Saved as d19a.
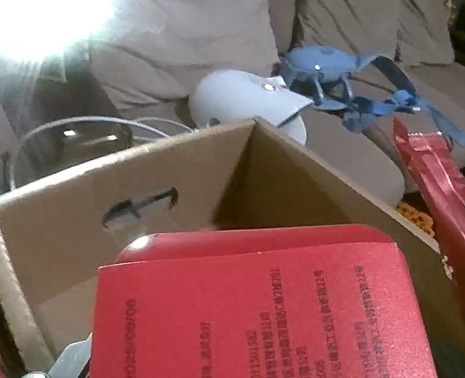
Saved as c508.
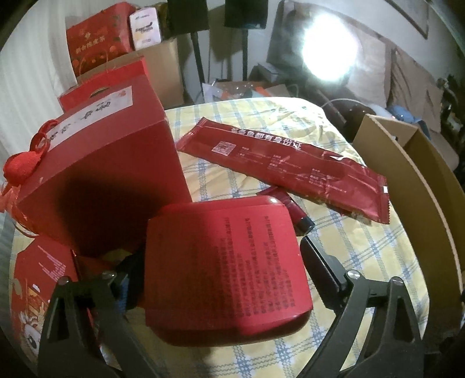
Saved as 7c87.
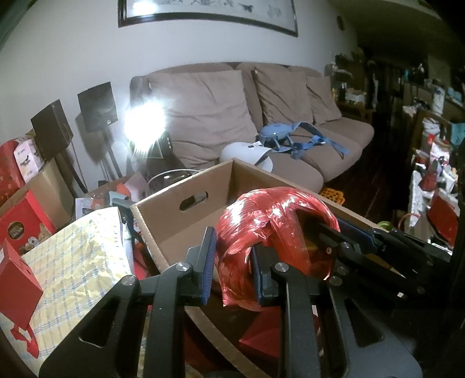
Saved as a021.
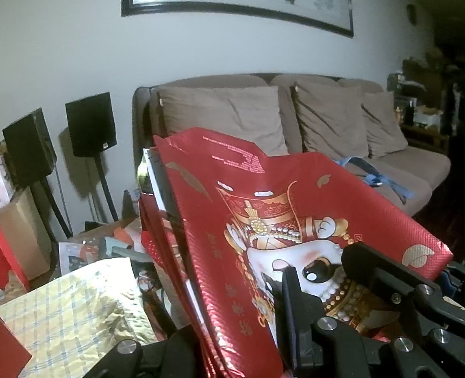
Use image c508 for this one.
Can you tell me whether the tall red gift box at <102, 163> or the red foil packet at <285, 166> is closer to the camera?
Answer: tall red gift box
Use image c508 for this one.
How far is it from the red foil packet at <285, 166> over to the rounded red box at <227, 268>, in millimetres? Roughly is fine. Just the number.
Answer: 128
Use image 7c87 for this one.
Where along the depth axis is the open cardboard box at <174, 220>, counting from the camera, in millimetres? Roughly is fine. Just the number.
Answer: 351
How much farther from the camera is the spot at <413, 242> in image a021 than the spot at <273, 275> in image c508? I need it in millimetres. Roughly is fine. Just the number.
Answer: 35
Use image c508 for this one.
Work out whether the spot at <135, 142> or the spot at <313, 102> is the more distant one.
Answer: spot at <313, 102>
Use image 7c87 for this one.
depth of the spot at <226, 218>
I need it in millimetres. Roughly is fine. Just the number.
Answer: 119
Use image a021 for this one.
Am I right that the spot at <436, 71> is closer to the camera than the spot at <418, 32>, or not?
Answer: Yes.
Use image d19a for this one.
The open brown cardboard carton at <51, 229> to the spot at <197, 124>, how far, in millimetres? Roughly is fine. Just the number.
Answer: 459
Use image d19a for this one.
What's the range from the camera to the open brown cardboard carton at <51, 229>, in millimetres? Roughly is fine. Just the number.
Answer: 243
